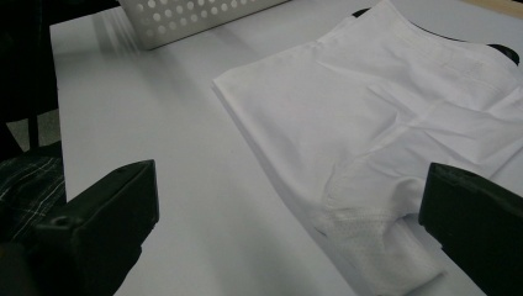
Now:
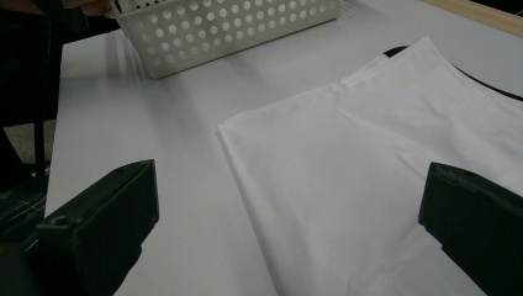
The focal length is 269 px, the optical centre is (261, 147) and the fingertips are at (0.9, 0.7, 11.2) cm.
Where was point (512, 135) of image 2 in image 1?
[453, 65]
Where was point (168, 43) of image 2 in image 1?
[159, 14]
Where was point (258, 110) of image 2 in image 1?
[247, 66]
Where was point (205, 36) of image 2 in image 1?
[193, 8]
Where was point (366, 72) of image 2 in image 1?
[338, 31]
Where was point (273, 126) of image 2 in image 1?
[261, 76]
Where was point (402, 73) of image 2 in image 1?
[368, 29]
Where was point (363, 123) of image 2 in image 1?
[338, 69]
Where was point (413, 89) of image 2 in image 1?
[377, 41]
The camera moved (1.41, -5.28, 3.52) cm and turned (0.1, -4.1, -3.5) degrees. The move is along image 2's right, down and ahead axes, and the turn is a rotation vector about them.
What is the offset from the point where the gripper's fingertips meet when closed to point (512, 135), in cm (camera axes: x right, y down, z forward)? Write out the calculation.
Same point in image 1: (453, 65)
Lens distortion: small
With the camera's turn undone = (453, 65) rotated by (-0.1, 4.1, 3.5) degrees = (489, 74)
Parallax in y = 74 - 135 = -61 px
Pixels from centre = 74 - 147 = -73 px
Depth = (focal length * move down - pixels from centre * move ahead) / parallax = (269 * (-5.28) - (-73) * 3.52) / (-61) = (-1420.32 - (-256.96)) / (-61) = -1163.36 / (-61) = 19.1 cm
Right of the camera: about 18.0 cm
Down from the camera: about -0.9 cm
From the fingertips = (right, down, depth) - fingertips = (18.0, -0.9, 19.1) - (0.9, 0.7, 11.2) = (17.1, -1.6, 7.9) cm
Between the fingers? no
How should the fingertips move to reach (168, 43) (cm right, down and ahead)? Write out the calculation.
Same point in image 1: (159, 14)
Lens distortion: small
With the camera's turn undone = (159, 14) rotated by (-0.1, 4.1, 3.5) degrees = (189, 12)
Parallax in y = 12 - 43 = -31 px
Pixels from centre = 12 - 147 = -135 px
Depth = (focal length * move down - pixels from centre * move ahead) / parallax = (269 * (-5.28) - (-135) * 3.52) / (-31) = (-1420.32 - (-475.2)) / (-31) = -945.12 / (-31) = 30.5 cm
Right of the camera = (x - centre x) * depth / focal length = (168 - 261) * 30.5 / 269 = -10.5 cm
Down from the camera = (y - centre y) * depth / focal length = (43 - 147) * 30.5 / 269 = -11.8 cm
From the fingertips = (right, down, depth) - fingertips = (-10.5, -11.8, 30.5) - (0.9, 0.7, 11.2) = (-11.4, -12.5, 19.3) cm
Between the fingers? no
